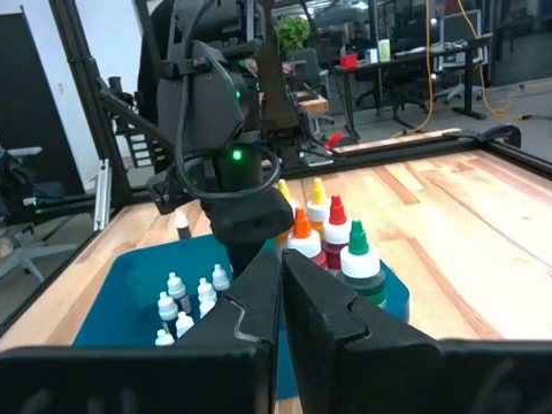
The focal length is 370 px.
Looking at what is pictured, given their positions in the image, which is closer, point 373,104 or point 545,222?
point 545,222

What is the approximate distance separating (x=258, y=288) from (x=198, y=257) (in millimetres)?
338

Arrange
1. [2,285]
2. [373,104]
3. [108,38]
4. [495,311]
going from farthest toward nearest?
1. [373,104]
2. [108,38]
3. [2,285]
4. [495,311]

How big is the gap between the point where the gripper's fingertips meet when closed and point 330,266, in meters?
0.216

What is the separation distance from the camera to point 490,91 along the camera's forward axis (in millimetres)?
4830

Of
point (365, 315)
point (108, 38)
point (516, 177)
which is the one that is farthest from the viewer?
point (108, 38)

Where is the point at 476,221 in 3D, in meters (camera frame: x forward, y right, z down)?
(0.490, 0.253, 0.018)

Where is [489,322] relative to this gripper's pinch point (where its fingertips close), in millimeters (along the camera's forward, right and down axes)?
(216, 176, 79)

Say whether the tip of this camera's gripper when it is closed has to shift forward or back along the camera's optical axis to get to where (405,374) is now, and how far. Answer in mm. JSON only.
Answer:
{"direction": "back", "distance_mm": 66}

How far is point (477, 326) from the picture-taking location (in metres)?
0.323

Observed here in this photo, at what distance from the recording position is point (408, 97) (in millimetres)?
4318

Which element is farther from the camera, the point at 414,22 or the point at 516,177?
the point at 414,22

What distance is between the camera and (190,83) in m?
0.262

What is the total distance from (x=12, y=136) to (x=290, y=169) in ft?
7.920

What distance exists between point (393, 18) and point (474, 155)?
12.219 feet

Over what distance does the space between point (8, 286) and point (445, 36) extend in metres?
4.515

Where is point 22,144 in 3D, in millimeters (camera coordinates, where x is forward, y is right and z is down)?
(2384, -1709, -423)

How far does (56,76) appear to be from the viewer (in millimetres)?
2641

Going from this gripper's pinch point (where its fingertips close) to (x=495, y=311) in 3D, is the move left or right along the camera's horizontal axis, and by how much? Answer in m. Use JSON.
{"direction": "right", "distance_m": 0.187}

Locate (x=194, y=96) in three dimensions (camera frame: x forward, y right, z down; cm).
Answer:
(26.3, -5.8, -7.9)

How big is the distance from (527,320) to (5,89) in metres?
2.886

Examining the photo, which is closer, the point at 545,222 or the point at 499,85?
the point at 545,222

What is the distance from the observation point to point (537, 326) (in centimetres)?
31.5

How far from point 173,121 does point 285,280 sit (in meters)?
0.215

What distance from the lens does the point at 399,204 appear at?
575mm

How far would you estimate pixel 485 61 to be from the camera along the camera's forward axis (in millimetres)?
4626

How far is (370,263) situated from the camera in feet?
0.866
